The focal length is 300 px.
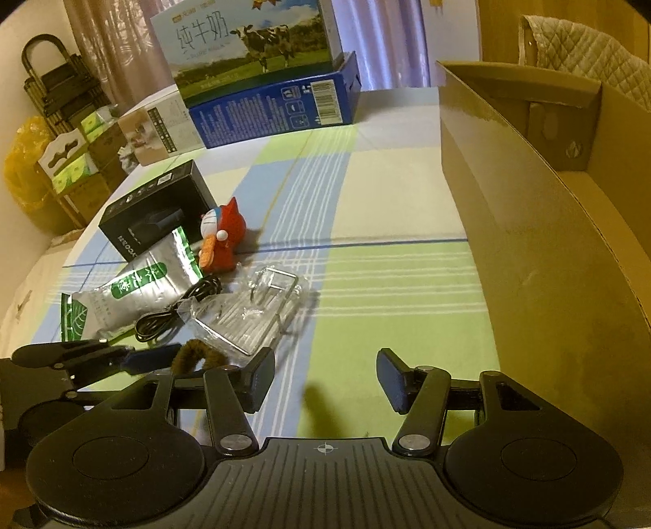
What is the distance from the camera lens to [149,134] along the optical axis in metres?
0.492

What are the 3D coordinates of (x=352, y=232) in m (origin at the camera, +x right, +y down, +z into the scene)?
(0.026, -0.046, 0.281)

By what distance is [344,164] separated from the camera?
0.363 metres

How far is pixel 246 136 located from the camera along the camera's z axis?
48.1 cm

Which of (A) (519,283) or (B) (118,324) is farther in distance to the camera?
(B) (118,324)

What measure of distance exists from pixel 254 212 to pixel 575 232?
0.316 metres

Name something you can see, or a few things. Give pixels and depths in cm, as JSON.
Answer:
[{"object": "cardboard box", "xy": [548, 252], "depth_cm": 9.5}]

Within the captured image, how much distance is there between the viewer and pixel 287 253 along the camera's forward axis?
0.282m

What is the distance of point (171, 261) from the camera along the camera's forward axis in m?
0.276

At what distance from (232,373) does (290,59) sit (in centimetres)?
45.1

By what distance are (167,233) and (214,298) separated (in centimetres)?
12.6

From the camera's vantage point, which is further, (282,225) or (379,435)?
(282,225)

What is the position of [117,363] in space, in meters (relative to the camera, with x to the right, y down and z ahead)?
(-0.144, 0.057, 0.172)

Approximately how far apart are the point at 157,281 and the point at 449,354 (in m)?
0.259

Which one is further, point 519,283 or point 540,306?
point 519,283

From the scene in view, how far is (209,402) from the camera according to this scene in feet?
0.241

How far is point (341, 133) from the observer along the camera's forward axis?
0.423 metres

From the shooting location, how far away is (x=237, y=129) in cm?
47.2
